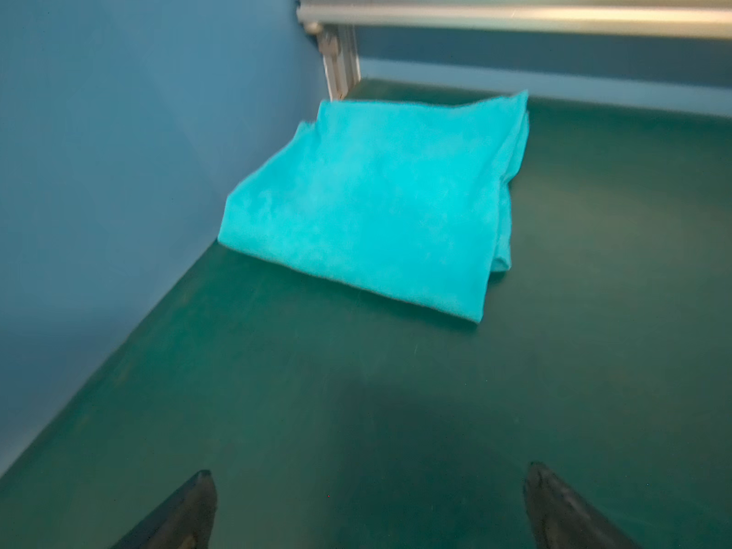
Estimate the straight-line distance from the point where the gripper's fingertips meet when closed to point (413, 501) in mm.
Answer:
77

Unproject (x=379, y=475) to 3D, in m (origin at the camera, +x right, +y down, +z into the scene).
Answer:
(0.007, 0.096, 0.155)

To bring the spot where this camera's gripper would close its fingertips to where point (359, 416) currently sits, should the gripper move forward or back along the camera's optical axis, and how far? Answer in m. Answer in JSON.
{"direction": "forward", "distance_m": 0.078}

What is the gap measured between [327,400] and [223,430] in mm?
62

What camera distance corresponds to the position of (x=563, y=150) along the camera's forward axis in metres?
0.26

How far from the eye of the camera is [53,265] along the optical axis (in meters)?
0.21

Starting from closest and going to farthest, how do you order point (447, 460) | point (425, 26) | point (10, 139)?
point (447, 460), point (10, 139), point (425, 26)

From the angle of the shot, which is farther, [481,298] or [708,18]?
[708,18]

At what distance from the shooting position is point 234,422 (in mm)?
179

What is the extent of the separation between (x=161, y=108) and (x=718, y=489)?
395mm

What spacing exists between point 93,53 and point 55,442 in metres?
0.23

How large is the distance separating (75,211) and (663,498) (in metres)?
0.36

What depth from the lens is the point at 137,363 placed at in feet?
0.69

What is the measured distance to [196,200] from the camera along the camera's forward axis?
279 millimetres

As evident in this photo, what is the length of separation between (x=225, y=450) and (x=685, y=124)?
1.375 feet

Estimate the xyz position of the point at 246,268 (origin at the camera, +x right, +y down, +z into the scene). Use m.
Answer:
(-0.092, -0.004, 0.241)

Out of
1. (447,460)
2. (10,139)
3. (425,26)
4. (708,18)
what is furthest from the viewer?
(425,26)

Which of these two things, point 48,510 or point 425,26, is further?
point 425,26

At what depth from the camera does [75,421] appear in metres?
0.19

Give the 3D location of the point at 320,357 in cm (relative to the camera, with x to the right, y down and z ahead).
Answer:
(-2.8, 4.9, 19.3)

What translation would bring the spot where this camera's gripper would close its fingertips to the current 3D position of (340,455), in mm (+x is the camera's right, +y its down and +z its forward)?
(-14, 38, 69)

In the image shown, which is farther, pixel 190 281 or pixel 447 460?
pixel 190 281

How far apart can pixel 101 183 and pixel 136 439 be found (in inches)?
6.42

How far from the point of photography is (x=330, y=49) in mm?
364

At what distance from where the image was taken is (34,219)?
195mm

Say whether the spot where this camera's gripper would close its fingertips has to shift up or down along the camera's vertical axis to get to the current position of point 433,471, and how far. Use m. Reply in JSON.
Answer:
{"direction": "down", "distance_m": 0.040}

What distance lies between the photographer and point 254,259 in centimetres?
24.4
